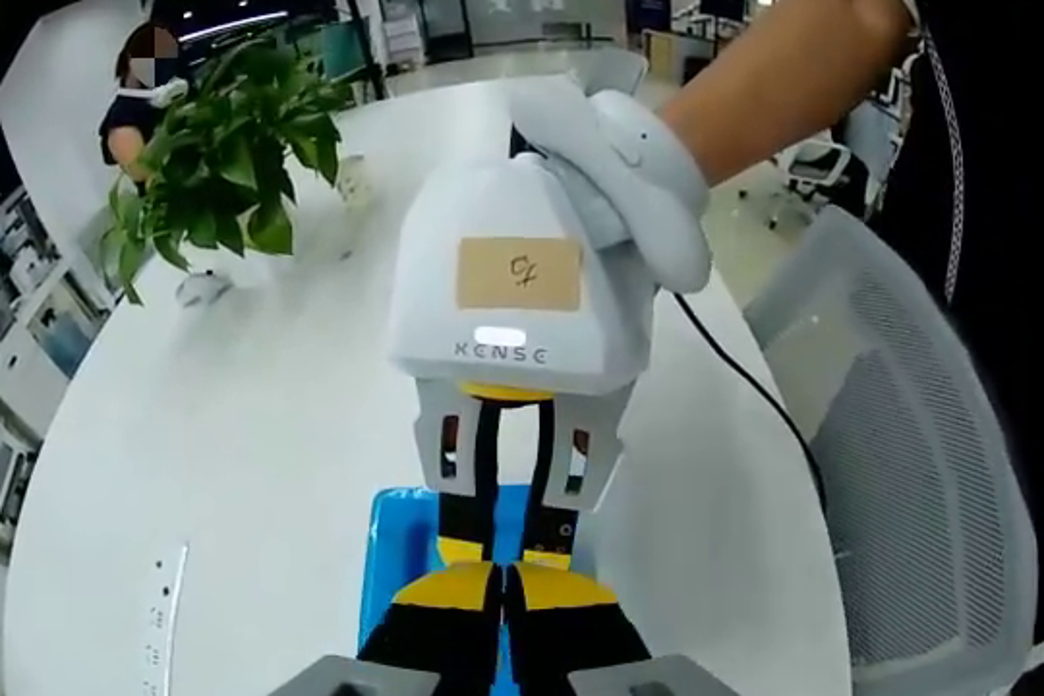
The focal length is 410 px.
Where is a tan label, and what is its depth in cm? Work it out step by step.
Location: (503, 271)
Edge pixels: (459, 274), (579, 274)
Apparent size = 579 - 459 = 120 px
True size ~ 2.5 cm
Depth = focal length * true size / apparent size = 410 * 2.5 / 120 = 8.5 cm
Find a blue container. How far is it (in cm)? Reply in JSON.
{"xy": [401, 555], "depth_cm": 26.6}
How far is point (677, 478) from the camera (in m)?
0.29
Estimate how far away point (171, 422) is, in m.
0.39
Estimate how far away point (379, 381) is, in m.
0.38
